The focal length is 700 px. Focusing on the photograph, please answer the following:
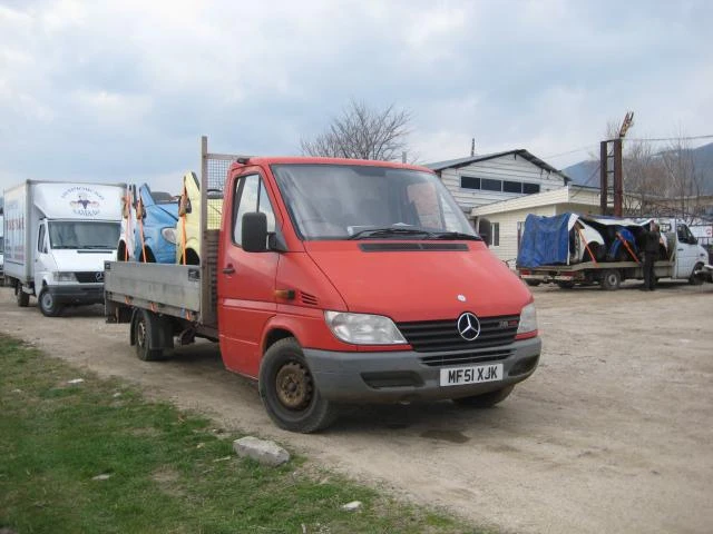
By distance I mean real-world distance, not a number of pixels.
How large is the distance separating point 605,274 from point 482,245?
15.8 m

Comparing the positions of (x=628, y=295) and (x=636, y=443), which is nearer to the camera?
(x=636, y=443)

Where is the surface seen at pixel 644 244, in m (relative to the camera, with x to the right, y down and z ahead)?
(8.43, -0.67, 20.56)

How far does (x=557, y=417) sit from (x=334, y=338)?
2.43 metres

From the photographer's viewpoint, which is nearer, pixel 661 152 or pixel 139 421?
pixel 139 421

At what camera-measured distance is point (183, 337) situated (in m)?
9.20

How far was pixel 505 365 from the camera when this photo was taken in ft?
18.3

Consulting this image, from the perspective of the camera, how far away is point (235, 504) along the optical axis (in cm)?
425

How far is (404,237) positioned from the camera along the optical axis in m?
6.05

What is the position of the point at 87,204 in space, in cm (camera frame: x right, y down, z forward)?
(-652, -153, 1702)

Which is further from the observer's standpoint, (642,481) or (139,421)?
(139,421)

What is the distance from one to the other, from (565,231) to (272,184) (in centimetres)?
1586

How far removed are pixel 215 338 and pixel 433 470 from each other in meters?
3.64

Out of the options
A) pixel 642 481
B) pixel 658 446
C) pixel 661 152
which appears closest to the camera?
pixel 642 481

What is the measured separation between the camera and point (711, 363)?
8992 millimetres

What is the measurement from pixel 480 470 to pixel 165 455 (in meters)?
2.32

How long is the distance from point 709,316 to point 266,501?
1236 centimetres

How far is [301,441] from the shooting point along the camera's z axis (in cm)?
546

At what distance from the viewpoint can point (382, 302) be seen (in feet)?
17.0

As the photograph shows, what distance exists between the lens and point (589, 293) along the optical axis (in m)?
20.2

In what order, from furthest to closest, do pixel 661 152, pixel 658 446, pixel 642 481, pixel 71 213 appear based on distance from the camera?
1. pixel 661 152
2. pixel 71 213
3. pixel 658 446
4. pixel 642 481

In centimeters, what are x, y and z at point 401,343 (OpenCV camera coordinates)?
(33, 56, 517)

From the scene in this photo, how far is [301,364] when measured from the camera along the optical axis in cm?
563
